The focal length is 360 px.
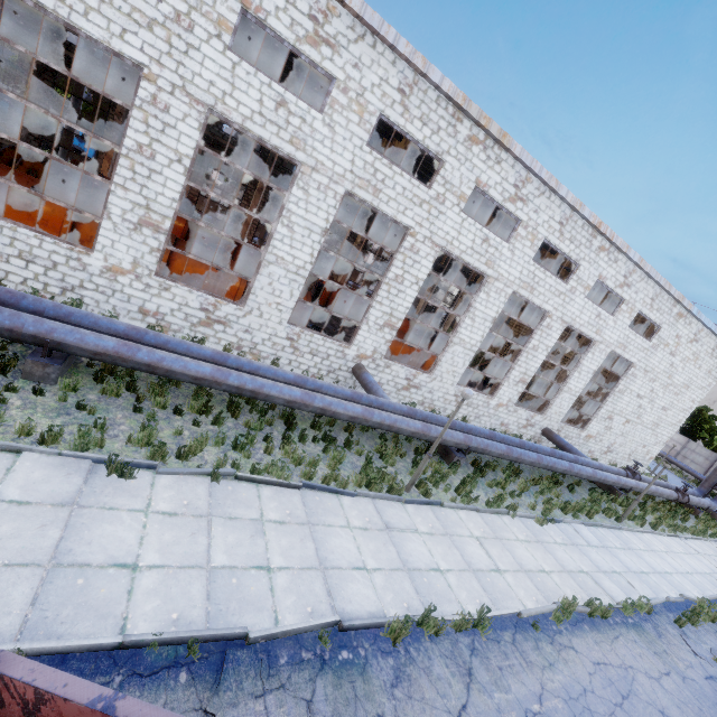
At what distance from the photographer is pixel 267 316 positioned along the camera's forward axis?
42.7 feet

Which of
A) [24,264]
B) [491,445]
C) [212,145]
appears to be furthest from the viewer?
[212,145]

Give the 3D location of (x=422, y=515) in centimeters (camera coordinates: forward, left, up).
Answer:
(953, -171, -418)

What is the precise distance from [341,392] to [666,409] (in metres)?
26.8

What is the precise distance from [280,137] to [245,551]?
1107 cm

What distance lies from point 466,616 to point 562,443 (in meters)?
16.5

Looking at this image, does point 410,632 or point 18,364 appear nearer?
point 410,632

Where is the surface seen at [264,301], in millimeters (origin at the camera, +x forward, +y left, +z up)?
(12773, 3333, 2016)

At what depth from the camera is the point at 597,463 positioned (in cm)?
1906

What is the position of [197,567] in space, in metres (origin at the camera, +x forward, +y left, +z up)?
(5.51, 2.47, -3.21)

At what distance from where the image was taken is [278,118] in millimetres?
10633

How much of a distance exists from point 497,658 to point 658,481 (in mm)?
22897

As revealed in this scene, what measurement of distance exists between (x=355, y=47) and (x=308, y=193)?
4214 millimetres

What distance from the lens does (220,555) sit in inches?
231

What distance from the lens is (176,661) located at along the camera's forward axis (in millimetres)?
4355

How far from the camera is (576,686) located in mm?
6809

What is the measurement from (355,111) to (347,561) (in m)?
12.4

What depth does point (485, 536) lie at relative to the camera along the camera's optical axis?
1006 cm

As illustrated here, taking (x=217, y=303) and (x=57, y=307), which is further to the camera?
(x=217, y=303)

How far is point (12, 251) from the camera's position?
32.3 ft

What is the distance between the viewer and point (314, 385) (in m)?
11.0

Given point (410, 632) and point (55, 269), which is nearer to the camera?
point (410, 632)

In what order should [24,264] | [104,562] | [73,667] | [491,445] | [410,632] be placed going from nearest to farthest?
[73,667] < [104,562] < [410,632] < [24,264] < [491,445]
